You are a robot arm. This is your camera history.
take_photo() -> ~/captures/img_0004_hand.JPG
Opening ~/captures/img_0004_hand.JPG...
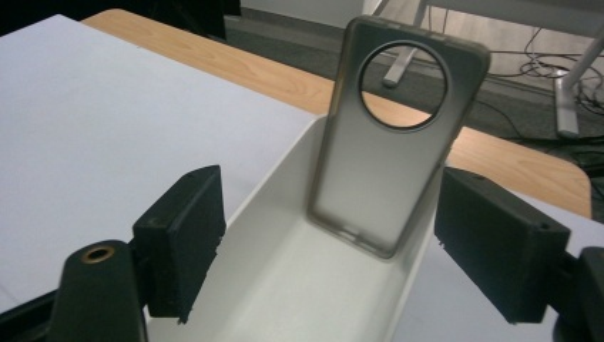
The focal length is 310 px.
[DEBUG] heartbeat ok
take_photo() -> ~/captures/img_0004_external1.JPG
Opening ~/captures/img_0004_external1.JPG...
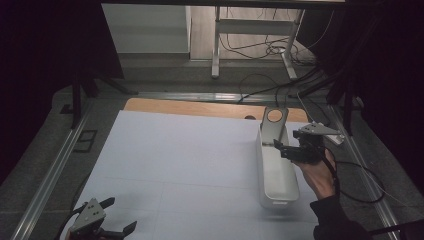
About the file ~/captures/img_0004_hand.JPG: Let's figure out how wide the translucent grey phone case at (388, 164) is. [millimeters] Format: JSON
{"result_mm": 81}

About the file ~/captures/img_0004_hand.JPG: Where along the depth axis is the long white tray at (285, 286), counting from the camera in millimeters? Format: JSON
{"result_mm": 236}

